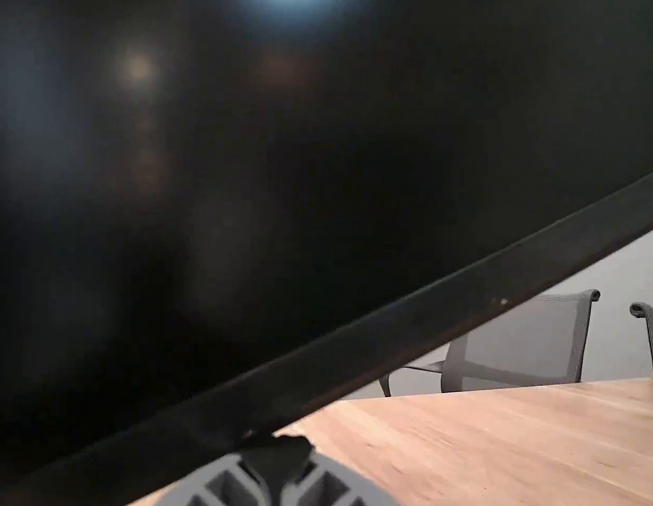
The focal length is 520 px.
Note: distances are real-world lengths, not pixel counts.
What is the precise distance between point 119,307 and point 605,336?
1.966 meters

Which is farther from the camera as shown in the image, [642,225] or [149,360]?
[642,225]

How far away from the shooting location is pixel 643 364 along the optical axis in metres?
1.610

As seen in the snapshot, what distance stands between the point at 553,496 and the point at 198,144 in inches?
14.90

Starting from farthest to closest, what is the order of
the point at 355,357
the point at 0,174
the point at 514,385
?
the point at 514,385 > the point at 355,357 > the point at 0,174

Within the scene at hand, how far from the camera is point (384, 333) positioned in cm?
11.2

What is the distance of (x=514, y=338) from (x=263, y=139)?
1567mm

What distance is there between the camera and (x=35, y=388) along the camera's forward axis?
0.089 meters

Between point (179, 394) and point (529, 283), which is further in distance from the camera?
point (529, 283)

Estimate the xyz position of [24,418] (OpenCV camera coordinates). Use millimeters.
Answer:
(-58, 31, 88)

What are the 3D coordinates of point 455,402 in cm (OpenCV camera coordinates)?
(18.2, 20.3, 69.8)

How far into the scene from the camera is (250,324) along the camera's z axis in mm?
103

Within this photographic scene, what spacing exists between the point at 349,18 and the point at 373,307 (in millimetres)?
62

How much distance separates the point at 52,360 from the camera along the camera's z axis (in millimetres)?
91

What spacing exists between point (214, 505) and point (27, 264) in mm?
57

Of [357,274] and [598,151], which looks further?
[598,151]

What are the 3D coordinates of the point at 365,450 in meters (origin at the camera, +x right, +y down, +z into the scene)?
(0.040, 0.185, 0.469)

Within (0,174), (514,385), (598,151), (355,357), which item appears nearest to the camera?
(0,174)

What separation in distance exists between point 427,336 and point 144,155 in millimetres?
72

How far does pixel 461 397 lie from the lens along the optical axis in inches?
28.70

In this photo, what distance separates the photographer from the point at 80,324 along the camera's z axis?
93 millimetres

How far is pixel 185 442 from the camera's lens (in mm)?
98

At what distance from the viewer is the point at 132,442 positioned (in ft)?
0.312
